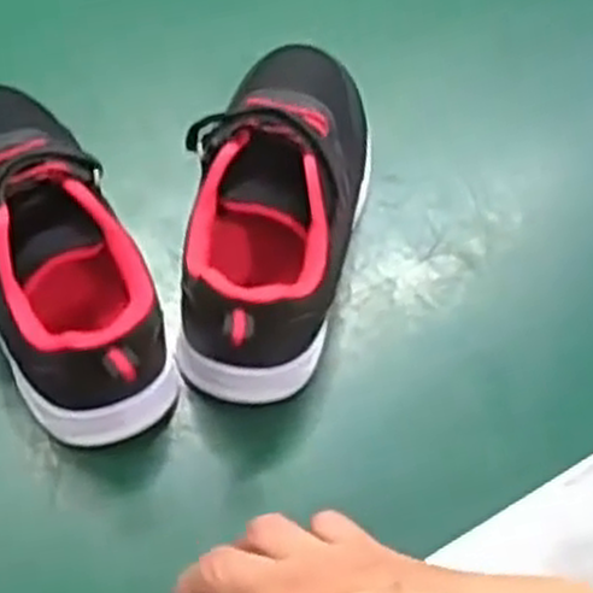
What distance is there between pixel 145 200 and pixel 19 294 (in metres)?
0.126

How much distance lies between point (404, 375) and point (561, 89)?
216 millimetres

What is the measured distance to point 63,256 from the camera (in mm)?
419

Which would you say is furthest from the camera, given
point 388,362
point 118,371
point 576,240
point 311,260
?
point 576,240

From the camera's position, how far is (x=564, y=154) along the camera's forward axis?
0.543 metres

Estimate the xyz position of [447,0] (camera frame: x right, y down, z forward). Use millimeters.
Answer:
(93, -183, 601)

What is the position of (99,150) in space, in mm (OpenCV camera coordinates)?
(-107, -80, 519)

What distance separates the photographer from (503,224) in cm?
50.8

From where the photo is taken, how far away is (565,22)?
59.6 centimetres

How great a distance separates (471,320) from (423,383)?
4.4cm

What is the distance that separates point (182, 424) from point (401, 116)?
21.2 centimetres

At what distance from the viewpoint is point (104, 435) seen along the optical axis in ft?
1.427

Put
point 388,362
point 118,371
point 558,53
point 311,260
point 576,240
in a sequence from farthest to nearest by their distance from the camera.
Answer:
1. point 558,53
2. point 576,240
3. point 388,362
4. point 311,260
5. point 118,371

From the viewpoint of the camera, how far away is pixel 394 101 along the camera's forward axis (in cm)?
53.6

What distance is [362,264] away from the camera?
49.2 cm

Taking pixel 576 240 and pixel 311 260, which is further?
pixel 576 240

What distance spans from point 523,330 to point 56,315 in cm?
22.4

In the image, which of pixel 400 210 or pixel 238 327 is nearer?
pixel 238 327

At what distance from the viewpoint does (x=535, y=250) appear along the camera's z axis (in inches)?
19.87

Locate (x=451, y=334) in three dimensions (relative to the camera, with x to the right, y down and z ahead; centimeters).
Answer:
(7.6, 1.9, 47.9)

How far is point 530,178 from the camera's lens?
0.524m

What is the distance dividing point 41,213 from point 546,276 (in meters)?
0.253

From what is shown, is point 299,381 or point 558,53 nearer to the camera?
point 299,381
